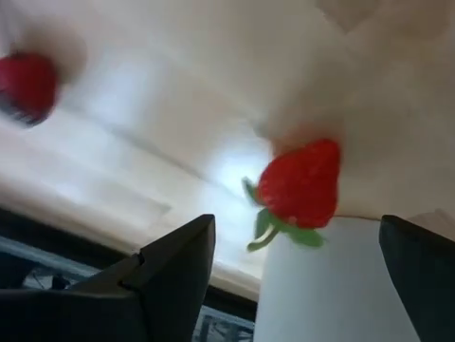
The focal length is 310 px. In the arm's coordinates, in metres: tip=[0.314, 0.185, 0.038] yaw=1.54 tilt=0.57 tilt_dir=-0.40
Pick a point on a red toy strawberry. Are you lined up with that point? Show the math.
Red toy strawberry: pixel (297, 190)
Spot straight below the gripper: (302, 212)
Offset right in the picture ~ -0.003 m
Offset up in the picture ~ 0.007 m
Picture right, in the arm's axes = (cos(yaw), sin(yaw)) = (cos(1.54), sin(1.54)) = (0.031, 1.000)
Picture up, in the arm's axes = (-sin(yaw), cos(yaw)) = (-1.000, 0.031)
Move = offset right * picture right + offset up * picture up = -0.003 * (0.031, 1.000) + 0.007 * (-1.000, 0.031) = (-0.007, -0.003) m
Target = tip + move = (0.314, 0.185) + (-0.007, -0.003) = (0.307, 0.182) m
Length of the move = sqrt((-0.007)**2 + (-0.003)**2) = 0.008 m
Lined up (within 0.02 m)? 0.008 < 0.02, so yes
